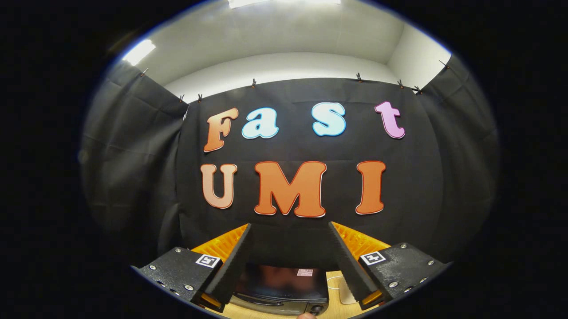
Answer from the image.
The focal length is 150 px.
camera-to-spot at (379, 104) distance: 26.1in
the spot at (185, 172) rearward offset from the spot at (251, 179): 5.3in
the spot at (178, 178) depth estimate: 34.8in
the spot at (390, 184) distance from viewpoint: 23.2in
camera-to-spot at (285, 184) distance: 27.1in
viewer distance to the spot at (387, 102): 25.7in
